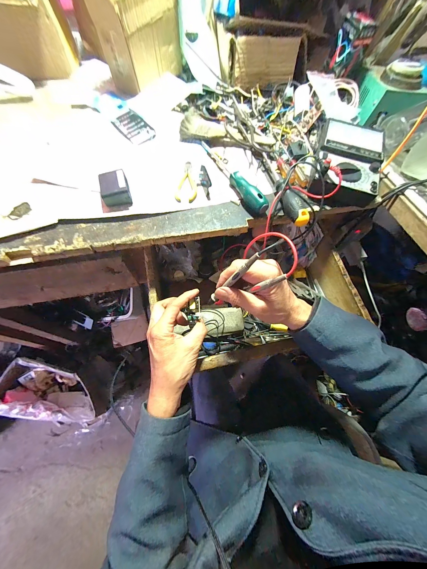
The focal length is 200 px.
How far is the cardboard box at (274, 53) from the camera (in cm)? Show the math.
Edge pixels: (226, 30), (312, 30)
Physical size across the view ≈ 18.8 cm
Size in pixels = 312 − 226 = 86 px
Distance from the camera = focal length × physical size / size in pixels = 200 × 18.8 / 86 = 43.7 cm
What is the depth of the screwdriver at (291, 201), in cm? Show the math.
Edge pixels: (275, 188), (309, 221)
Physical size across the view ≈ 8.0 cm
Size in pixels = √((309 − 275)² + (221 − 188)²) = 47 px
Distance from the camera = focal length × physical size / size in pixels = 200 × 8.0 / 47 = 34.0 cm
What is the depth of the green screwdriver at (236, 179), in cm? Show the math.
Edge pixels: (202, 141), (256, 217)
Physical size across the view ≈ 17.0 cm
Size in pixels = √((256 − 202)² + (217 − 141)²) = 93 px
Distance from the camera = focal length × physical size / size in pixels = 200 × 17.0 / 93 = 36.6 cm
